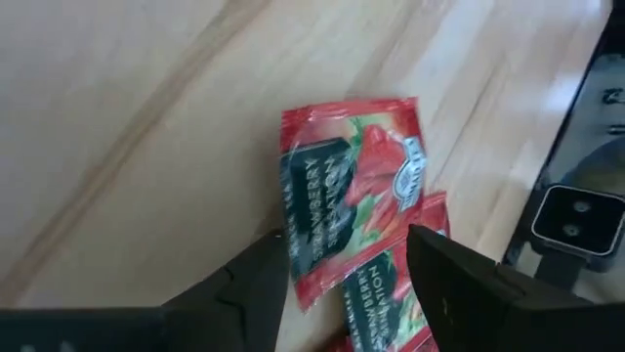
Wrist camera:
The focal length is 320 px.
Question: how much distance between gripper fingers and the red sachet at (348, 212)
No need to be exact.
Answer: approximately 0.01m

